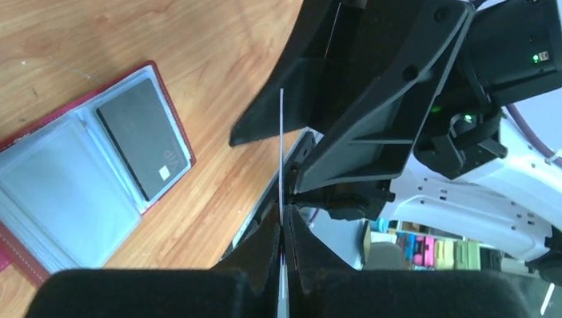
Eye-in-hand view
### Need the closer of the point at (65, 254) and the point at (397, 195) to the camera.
point at (65, 254)

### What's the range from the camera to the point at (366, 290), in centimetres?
3.2

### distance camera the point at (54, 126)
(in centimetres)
21.2

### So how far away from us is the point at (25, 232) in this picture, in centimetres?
19.8

